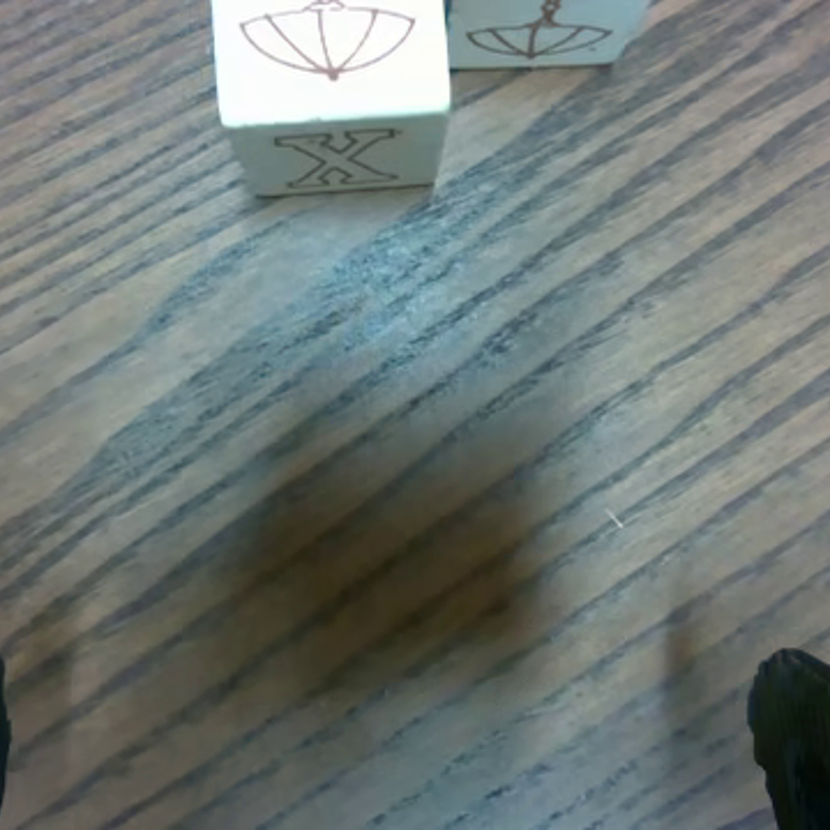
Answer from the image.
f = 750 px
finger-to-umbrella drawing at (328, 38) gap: 8.2cm.
